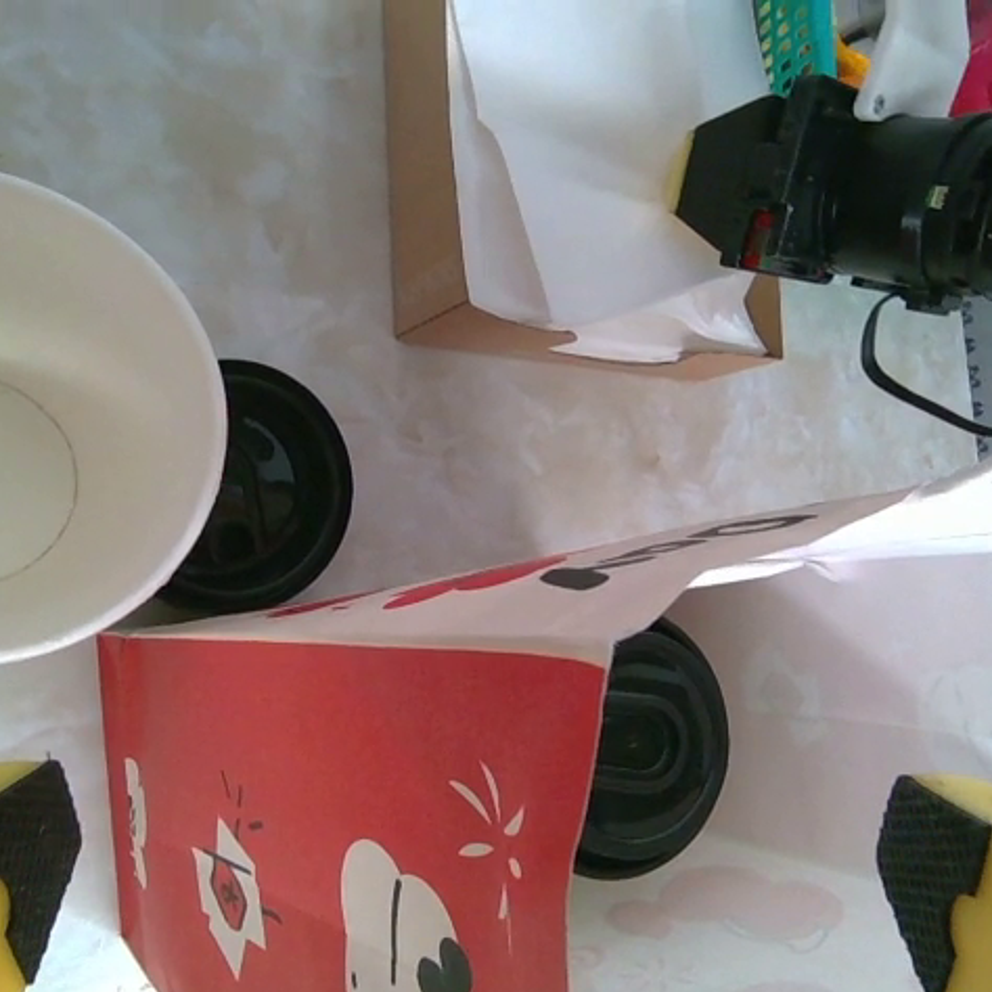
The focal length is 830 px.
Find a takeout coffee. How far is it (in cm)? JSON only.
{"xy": [664, 744], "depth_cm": 27.6}
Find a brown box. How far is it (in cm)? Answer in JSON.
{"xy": [417, 187], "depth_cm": 35.5}
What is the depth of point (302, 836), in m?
0.151
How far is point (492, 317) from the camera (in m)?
0.345
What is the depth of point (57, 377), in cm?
22.2
